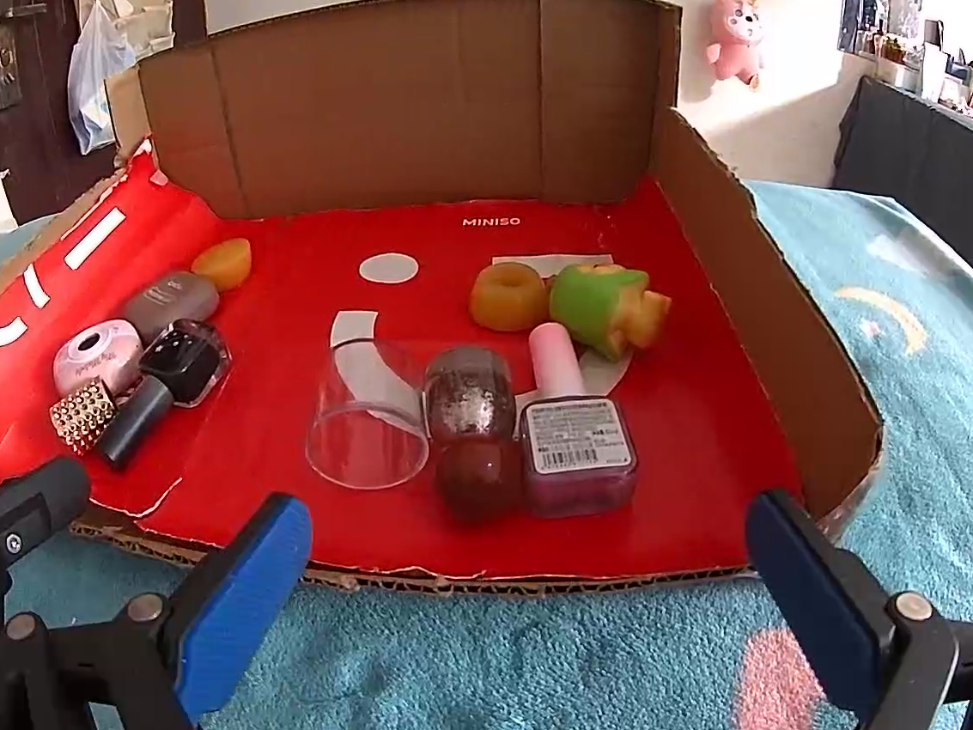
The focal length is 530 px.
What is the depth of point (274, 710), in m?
0.108
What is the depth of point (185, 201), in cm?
30.9
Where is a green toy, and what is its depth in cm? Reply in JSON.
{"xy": [608, 309], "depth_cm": 19.8}
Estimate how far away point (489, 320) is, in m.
0.232
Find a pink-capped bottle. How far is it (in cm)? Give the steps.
Location: (574, 441)
Edges: (520, 422), (620, 413)
Apparent span = sqrt((620 - 520)^2 + (422 - 413)^2) = 100 px
Actual span: about 3.2 cm
Depth = focal length * actual span / apparent span = 530 * 3.2 / 100 = 17.0 cm
